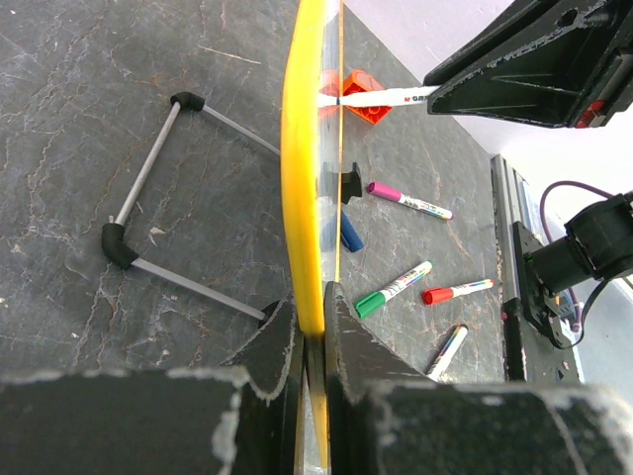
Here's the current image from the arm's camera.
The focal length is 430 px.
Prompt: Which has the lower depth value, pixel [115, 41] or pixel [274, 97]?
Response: pixel [115, 41]

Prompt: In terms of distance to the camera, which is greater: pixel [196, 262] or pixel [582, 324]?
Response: pixel [582, 324]

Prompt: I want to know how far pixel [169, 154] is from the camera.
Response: ~28.5 centimetres

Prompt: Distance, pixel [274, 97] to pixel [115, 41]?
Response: ~14.3 centimetres

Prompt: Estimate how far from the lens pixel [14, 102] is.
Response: ~23.4 centimetres

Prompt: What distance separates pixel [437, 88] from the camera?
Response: ~24.8 centimetres

